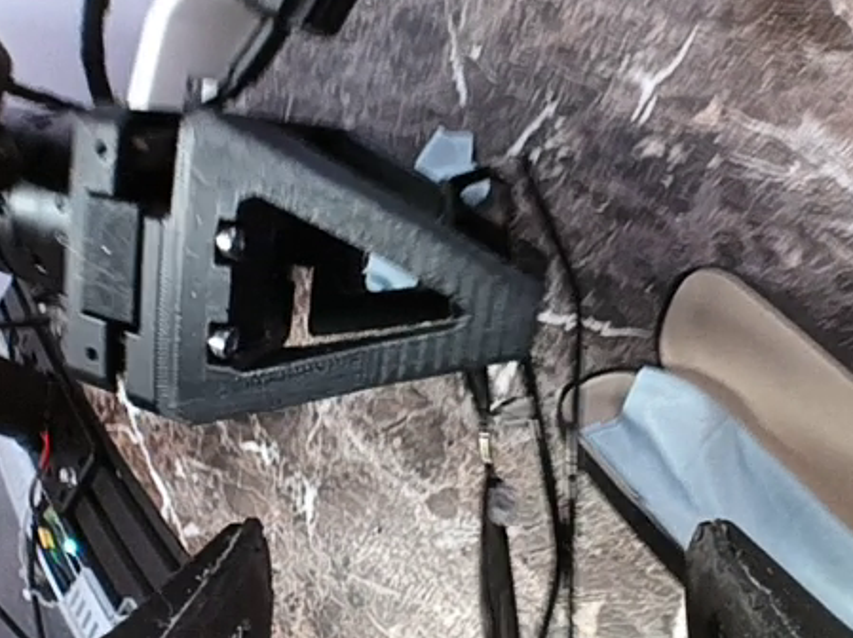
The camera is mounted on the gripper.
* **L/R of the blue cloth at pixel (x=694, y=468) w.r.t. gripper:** right
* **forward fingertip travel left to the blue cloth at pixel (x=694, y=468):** 0.096 metres
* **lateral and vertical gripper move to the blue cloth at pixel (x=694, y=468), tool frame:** right: 0.078 metres / down: 0.083 metres
